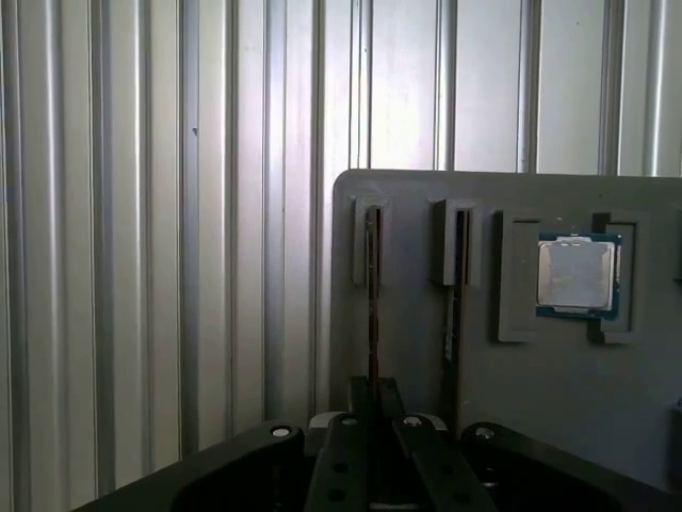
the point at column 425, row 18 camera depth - 192 mm.
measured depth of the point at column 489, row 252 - 188 mm.
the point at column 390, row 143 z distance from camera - 194 mm.
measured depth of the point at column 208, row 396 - 198 mm.
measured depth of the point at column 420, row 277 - 191 mm.
